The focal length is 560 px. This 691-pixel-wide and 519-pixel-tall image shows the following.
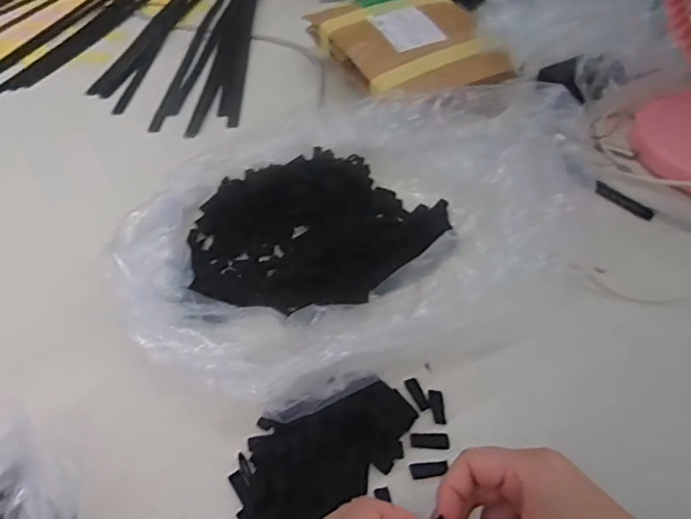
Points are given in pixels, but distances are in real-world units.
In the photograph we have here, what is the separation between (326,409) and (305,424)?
19 mm

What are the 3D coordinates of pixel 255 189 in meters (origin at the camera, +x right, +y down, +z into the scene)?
(-0.092, -0.071, 0.558)

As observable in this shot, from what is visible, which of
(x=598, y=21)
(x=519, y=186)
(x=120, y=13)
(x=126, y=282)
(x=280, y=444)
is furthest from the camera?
(x=120, y=13)

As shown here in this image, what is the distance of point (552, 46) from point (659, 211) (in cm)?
25.6

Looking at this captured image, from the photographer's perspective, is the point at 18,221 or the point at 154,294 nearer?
the point at 154,294

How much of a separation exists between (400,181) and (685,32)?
29.4 cm

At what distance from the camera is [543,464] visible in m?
0.31

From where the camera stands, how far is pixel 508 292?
0.47m

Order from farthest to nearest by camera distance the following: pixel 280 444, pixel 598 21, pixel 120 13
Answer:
1. pixel 120 13
2. pixel 598 21
3. pixel 280 444

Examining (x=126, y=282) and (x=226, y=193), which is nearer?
(x=126, y=282)

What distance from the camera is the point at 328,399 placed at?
0.41 meters

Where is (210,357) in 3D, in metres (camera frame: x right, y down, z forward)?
(-0.103, 0.074, 0.419)

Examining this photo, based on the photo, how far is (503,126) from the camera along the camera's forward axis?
57.9 centimetres

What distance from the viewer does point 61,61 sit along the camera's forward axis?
81.9 centimetres

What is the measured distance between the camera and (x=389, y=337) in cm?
41.3

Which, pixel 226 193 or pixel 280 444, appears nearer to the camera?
pixel 280 444

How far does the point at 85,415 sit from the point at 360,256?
0.26 m

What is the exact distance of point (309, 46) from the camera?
2.707 ft

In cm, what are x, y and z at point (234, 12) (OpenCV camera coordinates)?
(-18.7, -41.2, 90.9)

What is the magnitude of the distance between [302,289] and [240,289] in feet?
0.18

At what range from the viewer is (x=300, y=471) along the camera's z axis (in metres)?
0.38

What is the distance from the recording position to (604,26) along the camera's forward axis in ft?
2.02

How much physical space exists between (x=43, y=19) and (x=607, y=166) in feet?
2.92
